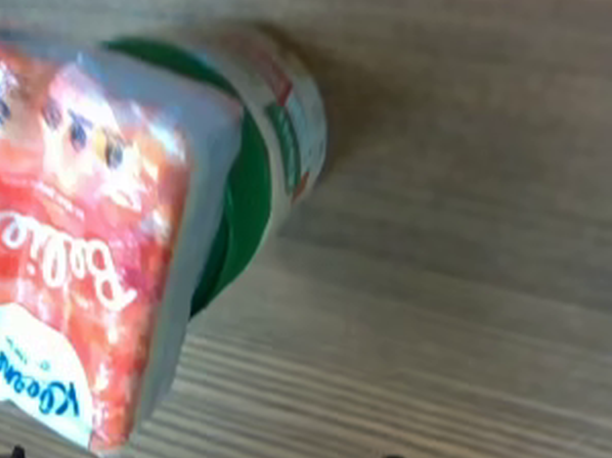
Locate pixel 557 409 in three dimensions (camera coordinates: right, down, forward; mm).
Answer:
(77, 57, 220)

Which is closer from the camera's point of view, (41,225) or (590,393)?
(41,225)

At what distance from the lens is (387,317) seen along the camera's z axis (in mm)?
224

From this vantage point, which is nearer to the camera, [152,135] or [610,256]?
[152,135]

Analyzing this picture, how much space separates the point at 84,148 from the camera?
0.104m

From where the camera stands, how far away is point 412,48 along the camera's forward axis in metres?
0.193

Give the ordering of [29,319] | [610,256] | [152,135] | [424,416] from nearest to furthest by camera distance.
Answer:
1. [152,135]
2. [29,319]
3. [610,256]
4. [424,416]

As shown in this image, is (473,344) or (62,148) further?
(473,344)

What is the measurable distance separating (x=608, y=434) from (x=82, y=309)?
17.4cm

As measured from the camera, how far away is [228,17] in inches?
7.96

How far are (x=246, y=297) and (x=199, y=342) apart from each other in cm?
3.0

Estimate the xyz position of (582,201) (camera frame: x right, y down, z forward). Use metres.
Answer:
(0.075, -0.007, 0.196)

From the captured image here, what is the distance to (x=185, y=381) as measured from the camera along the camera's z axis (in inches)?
10.08

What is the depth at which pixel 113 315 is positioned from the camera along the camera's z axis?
114mm

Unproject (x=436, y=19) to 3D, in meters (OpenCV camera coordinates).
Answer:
(0.034, -0.057, 0.188)

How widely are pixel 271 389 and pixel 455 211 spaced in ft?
0.312

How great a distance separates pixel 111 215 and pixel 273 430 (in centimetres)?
16.7

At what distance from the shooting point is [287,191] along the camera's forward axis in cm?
16.6

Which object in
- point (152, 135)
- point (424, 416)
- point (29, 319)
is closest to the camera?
point (152, 135)

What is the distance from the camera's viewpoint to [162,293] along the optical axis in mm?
113

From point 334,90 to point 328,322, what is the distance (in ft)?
0.256

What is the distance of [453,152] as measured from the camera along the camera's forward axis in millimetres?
200

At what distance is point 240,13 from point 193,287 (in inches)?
4.17
